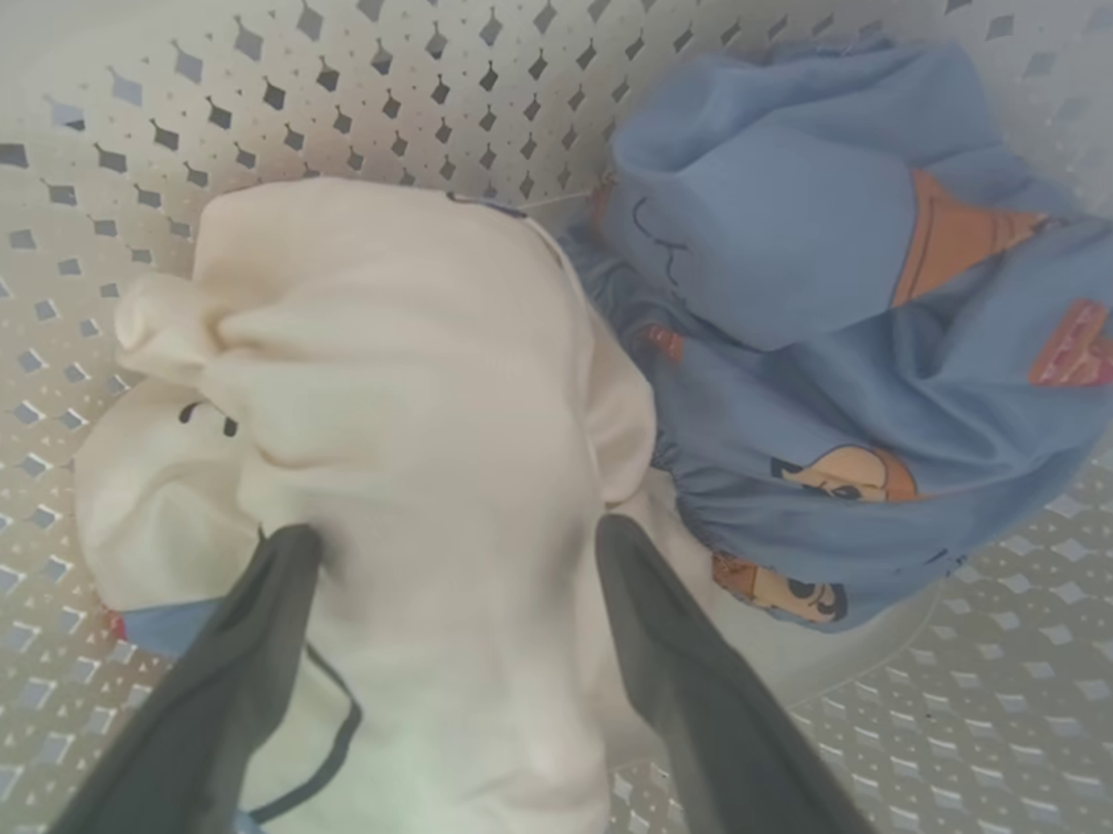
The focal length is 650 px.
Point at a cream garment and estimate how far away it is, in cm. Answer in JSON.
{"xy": [374, 274], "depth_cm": 11.2}
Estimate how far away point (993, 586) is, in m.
0.195
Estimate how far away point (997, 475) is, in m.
0.140
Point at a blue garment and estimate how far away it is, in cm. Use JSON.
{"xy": [927, 357], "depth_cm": 13.0}
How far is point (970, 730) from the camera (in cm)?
17.6
